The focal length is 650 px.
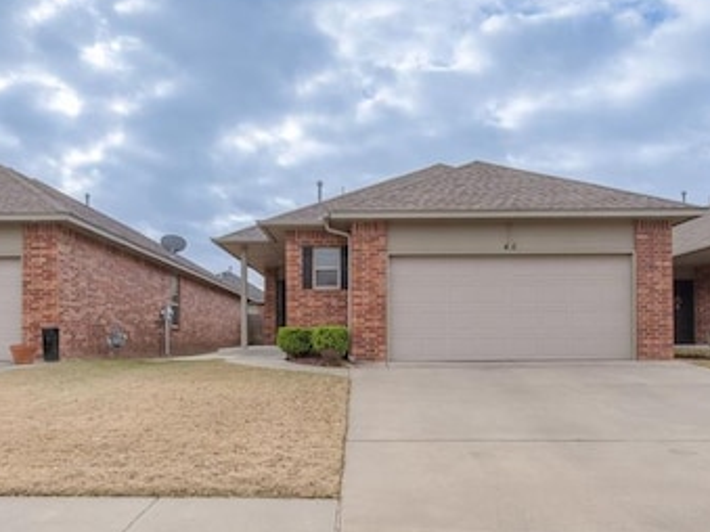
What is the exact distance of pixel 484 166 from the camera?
18.0 metres

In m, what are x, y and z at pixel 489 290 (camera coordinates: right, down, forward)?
(3.11, 0.56, 14.58)

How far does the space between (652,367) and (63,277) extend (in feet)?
44.7

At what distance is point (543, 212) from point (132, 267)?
1297cm

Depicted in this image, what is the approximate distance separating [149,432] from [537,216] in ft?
32.3

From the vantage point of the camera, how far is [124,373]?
12944 millimetres

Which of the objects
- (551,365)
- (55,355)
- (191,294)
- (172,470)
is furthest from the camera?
(191,294)

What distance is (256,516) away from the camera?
15.0ft

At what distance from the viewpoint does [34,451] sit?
259 inches

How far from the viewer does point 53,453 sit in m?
6.48

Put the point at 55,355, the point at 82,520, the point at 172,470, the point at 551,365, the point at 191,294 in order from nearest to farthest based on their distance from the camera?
1. the point at 82,520
2. the point at 172,470
3. the point at 551,365
4. the point at 55,355
5. the point at 191,294

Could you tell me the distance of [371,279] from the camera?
14798 millimetres

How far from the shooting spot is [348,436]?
7115mm

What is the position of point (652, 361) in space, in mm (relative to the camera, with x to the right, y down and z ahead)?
(6658, 2134, 13737)

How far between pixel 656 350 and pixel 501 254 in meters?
4.13

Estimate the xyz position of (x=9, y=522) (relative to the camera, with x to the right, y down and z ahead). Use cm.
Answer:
(-230, 174, 464)

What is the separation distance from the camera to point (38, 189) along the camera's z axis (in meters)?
18.7

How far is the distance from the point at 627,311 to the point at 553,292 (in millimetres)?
1742

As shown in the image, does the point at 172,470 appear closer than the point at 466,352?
Yes

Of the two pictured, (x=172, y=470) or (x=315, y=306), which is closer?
(x=172, y=470)

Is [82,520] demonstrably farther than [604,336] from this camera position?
No

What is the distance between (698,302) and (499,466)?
20081mm

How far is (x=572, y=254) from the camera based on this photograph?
1438 cm
